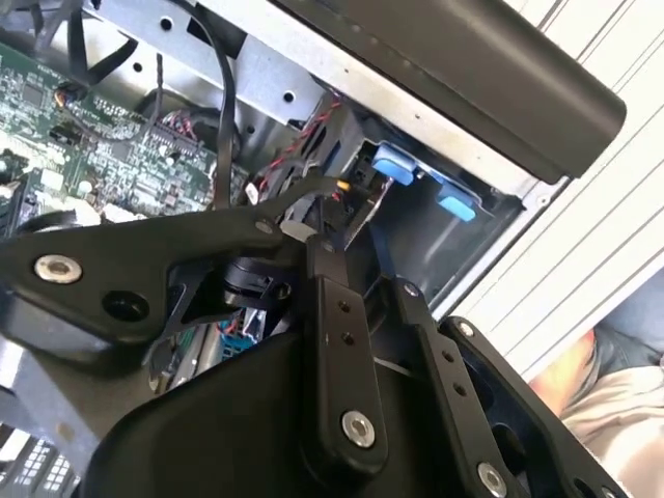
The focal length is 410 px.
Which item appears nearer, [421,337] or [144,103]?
[421,337]

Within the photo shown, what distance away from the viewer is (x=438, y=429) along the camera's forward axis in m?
0.075

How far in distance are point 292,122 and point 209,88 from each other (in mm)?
106

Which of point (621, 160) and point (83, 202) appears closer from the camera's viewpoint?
point (83, 202)

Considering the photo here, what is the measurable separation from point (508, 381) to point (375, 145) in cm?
9.7

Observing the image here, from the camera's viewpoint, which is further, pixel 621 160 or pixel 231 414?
pixel 621 160

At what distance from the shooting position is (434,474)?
0.070 m

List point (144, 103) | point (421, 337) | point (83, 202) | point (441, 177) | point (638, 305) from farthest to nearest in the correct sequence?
point (638, 305) > point (83, 202) > point (144, 103) > point (441, 177) > point (421, 337)

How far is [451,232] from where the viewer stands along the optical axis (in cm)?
20.7

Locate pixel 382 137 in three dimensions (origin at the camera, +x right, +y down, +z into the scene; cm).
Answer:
(2.0, -4.3, 15.7)

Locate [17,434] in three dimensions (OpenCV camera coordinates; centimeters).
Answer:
(-26.3, 15.6, 34.0)

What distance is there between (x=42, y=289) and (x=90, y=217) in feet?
0.519

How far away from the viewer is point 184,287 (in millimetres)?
89

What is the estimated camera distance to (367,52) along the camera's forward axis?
12.5cm

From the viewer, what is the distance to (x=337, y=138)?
18.8 centimetres

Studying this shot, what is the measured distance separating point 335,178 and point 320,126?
0.206 feet

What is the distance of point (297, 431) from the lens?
0.222ft

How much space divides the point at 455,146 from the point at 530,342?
0.366 meters

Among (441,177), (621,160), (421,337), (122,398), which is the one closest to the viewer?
(122,398)

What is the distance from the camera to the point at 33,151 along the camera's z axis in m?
0.279

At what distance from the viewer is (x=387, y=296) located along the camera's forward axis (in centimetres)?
12.3

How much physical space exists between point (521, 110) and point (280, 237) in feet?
0.300

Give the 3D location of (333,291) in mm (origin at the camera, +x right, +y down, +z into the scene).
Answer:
(1, 10, 98)
